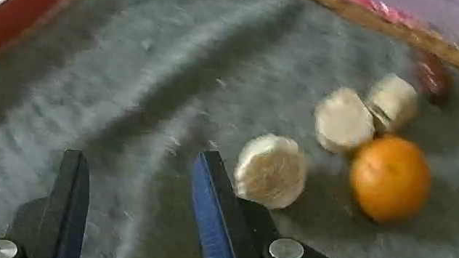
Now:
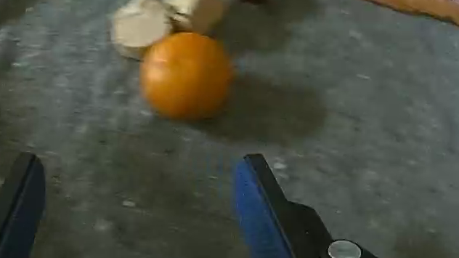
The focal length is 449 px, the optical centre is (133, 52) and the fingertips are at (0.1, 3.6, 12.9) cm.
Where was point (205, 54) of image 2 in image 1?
[414, 163]
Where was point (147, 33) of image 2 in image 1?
[350, 130]
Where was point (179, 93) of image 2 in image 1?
[392, 198]
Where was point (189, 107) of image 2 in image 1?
[398, 211]
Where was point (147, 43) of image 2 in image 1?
[353, 142]
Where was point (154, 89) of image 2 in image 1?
[367, 192]
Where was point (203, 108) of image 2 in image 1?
[408, 213]
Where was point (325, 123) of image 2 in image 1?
out of view
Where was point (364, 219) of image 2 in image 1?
out of view
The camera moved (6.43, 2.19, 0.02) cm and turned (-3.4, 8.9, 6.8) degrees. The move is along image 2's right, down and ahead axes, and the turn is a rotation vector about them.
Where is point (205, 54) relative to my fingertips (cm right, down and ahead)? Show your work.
Same point in image 1: (414, 163)
Lens distortion: too large to triangulate
Estimated depth ~ 16.5 cm
Right of the camera = (x - centre x) * depth / focal length = (205 - 133) * 16.5 / 449 = 2.6 cm
Down from the camera = (y - centre y) * depth / focal length = (54 - 52) * 16.5 / 449 = 0.1 cm
Offset = (right, down, depth) - fingertips = (2.6, 0.1, 16.5) - (0.1, 3.6, 12.9) = (2.5, -3.5, 3.6) cm
If I closed now, would that point be between the fingertips? no
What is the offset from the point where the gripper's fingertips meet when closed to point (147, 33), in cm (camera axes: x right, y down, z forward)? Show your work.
Same point in image 1: (350, 130)
Lens distortion: too large to triangulate
Estimated depth ~ 19.1 cm
Right of the camera = (x - centre x) * depth / focal length = (147 - 133) * 19.1 / 449 = 0.6 cm
Down from the camera = (y - centre y) * depth / focal length = (33 - 52) * 19.1 / 449 = -0.8 cm
Offset = (right, down, depth) - fingertips = (0.6, -0.8, 19.1) - (0.1, 3.6, 12.9) = (0.5, -4.4, 6.2) cm
If I closed now, would that point be between the fingertips? no
